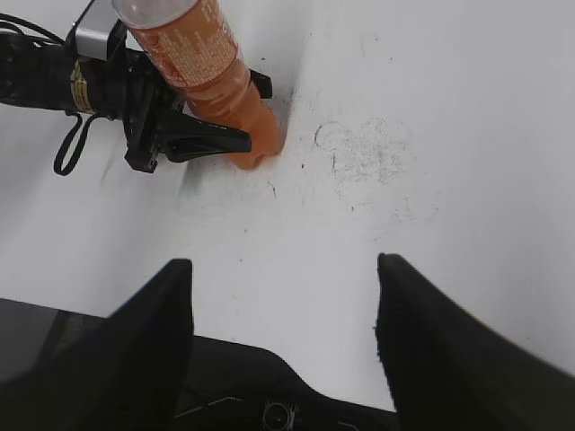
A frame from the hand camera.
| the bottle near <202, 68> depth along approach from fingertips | 19 cm |
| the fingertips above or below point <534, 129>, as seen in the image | below |
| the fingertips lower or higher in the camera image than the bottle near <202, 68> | lower |
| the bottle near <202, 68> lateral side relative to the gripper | left |
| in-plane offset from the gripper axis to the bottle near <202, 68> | 5 cm left, then 3 cm up |
